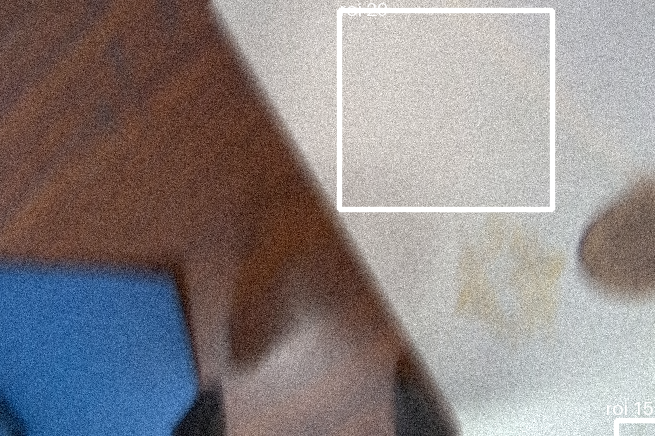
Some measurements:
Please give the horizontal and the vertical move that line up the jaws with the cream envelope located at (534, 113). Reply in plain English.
The planar move that aligns the end effector with the cream envelope located at (534, 113) is 53 millimetres right and 71 millimetres up.
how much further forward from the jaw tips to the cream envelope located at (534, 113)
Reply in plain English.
For the fingertips to be even with the cream envelope located at (534, 113), the arm must advance 13 millimetres.
